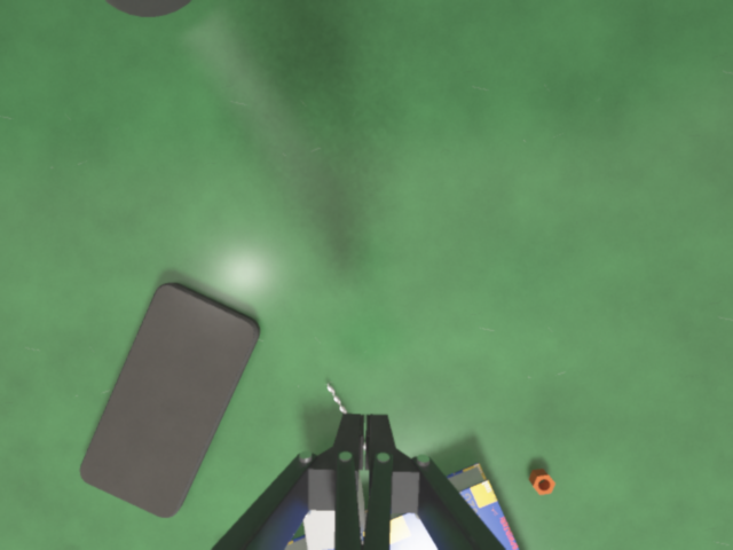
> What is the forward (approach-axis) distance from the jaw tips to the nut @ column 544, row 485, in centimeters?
Ignoring sideways offset, the nut @ column 544, row 485 is ahead of the fingertips along the gripper's axis by 5.4 centimeters.
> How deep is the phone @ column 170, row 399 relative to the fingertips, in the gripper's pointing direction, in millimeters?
The approach-axis offset between the TCP and the phone @ column 170, row 399 is 53 millimeters.
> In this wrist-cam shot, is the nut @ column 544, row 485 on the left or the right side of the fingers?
The nut @ column 544, row 485 lies to the gripper's right.
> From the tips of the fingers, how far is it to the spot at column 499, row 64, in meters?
The spot at column 499, row 64 is located 0.233 meters from the end effector's fingertips.
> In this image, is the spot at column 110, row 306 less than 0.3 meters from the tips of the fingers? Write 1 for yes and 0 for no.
1
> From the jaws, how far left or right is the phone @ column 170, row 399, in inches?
The off-center distance of the phone @ column 170, row 399 from the gripper centerline is 5.2 inches left.
